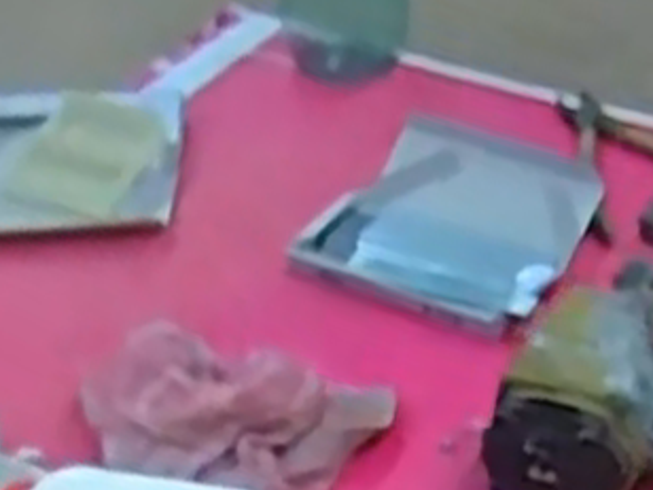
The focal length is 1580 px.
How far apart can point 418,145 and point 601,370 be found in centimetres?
24.7

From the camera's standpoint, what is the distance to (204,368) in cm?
74.1

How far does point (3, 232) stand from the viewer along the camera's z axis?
0.870 metres

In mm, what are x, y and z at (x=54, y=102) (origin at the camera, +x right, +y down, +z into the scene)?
(-153, -80, 932)

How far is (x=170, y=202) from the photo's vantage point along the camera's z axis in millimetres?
893

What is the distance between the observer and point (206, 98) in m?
0.976

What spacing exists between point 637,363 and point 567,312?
0.040 m

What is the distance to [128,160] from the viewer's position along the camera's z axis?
0.896 meters

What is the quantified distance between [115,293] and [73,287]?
0.024 metres

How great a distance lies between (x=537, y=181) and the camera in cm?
84.7

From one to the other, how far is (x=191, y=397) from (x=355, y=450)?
0.075m

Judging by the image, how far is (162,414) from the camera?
2.241ft

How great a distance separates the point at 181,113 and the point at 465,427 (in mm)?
315

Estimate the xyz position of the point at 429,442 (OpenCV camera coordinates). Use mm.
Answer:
(46, 89, 710)

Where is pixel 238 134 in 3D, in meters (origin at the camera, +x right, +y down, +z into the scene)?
(-0.052, -0.066, 0.970)

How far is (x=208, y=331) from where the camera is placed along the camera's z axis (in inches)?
31.93

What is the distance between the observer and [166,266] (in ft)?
2.752

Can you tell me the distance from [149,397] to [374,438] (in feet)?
0.326
